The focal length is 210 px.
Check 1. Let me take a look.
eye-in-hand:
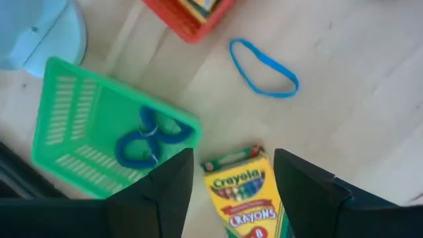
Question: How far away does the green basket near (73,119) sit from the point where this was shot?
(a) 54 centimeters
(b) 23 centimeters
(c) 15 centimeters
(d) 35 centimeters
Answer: b

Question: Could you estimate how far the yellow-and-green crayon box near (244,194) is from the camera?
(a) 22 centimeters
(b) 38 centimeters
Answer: a

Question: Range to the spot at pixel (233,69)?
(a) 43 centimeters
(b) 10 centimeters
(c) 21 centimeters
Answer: c

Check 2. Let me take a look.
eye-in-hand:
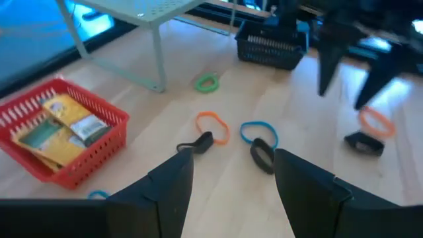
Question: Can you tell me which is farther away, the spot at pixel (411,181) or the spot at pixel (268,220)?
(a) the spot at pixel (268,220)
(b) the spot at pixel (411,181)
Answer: b

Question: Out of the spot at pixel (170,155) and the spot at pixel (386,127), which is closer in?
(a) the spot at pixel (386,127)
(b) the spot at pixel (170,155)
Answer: b

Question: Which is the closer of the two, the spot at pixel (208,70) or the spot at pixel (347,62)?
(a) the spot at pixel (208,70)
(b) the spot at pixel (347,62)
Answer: a

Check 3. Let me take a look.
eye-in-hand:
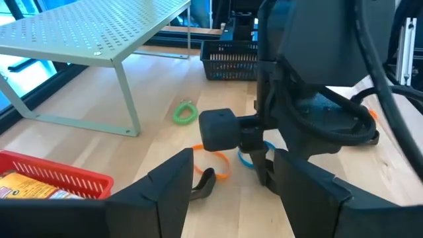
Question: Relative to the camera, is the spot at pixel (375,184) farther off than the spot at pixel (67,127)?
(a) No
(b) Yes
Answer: a

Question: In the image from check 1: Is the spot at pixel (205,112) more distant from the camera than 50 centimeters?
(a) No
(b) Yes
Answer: a

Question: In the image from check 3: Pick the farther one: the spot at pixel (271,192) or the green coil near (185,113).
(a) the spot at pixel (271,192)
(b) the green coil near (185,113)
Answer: b

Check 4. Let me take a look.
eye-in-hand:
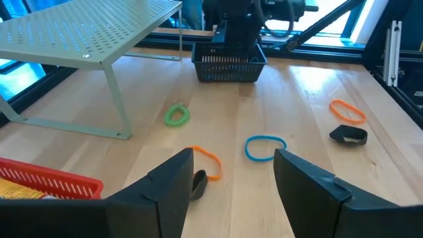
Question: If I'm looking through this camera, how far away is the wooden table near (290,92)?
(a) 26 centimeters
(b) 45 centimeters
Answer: b

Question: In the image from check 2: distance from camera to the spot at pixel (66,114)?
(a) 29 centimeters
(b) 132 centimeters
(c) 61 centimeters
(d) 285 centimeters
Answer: a

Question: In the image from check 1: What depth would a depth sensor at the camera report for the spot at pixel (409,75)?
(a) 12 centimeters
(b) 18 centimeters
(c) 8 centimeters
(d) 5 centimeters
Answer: b

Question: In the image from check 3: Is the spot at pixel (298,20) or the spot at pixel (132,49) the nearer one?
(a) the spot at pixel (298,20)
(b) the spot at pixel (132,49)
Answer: a

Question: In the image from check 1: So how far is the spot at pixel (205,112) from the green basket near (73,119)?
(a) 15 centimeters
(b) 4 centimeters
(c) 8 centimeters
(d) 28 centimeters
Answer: a

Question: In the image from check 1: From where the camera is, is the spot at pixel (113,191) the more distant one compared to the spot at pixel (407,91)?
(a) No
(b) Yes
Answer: b

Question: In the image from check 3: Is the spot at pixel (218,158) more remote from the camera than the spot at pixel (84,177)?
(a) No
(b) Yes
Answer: b

